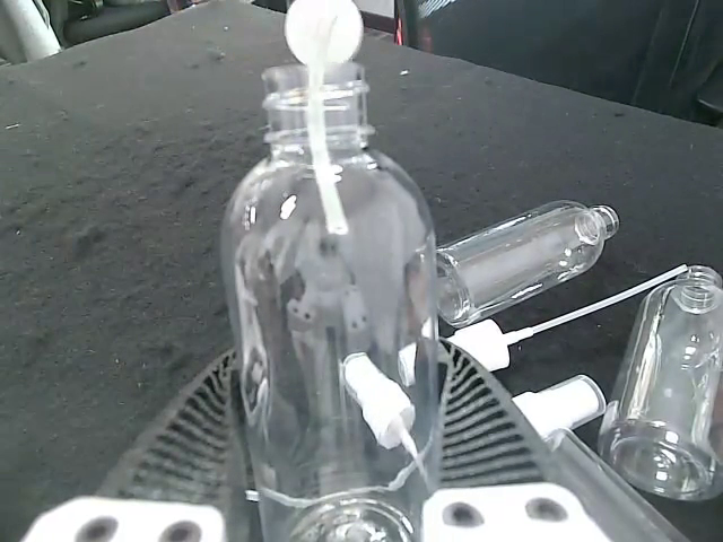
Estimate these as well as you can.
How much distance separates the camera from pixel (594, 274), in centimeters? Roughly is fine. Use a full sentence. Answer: Relative to the camera, pixel (594, 274) sits at a depth of 28 cm.
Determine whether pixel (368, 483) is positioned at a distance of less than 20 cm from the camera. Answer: Yes.
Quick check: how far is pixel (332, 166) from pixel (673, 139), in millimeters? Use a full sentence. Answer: A straight line from pixel (332, 166) to pixel (673, 139) would be 346 mm long.
